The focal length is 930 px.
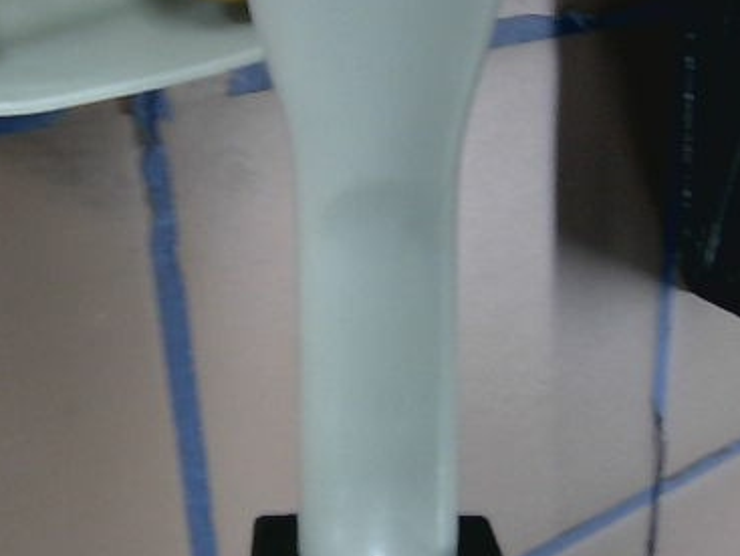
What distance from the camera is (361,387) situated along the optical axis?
0.449ft

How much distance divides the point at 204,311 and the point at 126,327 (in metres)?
0.03

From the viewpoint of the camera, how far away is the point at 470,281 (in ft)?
1.19

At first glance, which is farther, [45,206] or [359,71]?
[45,206]

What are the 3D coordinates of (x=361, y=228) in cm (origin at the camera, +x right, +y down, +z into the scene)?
(-0.1, -0.7, 13.4)

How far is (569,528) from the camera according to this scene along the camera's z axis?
449 millimetres

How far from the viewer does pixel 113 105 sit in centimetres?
26.0

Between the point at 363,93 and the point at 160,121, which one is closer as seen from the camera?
the point at 363,93

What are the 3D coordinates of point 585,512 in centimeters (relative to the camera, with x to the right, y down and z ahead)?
(10.1, 11.0, 45.3)

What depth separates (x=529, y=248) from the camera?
0.38 meters

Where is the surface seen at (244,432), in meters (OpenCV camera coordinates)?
(-0.043, 0.053, 0.322)

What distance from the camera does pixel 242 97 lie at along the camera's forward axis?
0.28m

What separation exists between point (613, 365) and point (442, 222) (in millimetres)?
314

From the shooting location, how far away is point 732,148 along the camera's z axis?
15.10 inches

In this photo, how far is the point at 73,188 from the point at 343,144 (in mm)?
152

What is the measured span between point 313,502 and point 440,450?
2.1cm

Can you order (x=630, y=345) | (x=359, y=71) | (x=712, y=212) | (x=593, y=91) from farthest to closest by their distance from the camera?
(x=630, y=345), (x=712, y=212), (x=593, y=91), (x=359, y=71)

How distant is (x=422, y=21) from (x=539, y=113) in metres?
0.24

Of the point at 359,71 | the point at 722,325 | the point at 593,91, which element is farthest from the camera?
the point at 722,325

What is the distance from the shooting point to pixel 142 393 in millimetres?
294

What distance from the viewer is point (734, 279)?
410 mm

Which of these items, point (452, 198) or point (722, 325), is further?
point (722, 325)

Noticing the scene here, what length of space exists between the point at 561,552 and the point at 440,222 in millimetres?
353
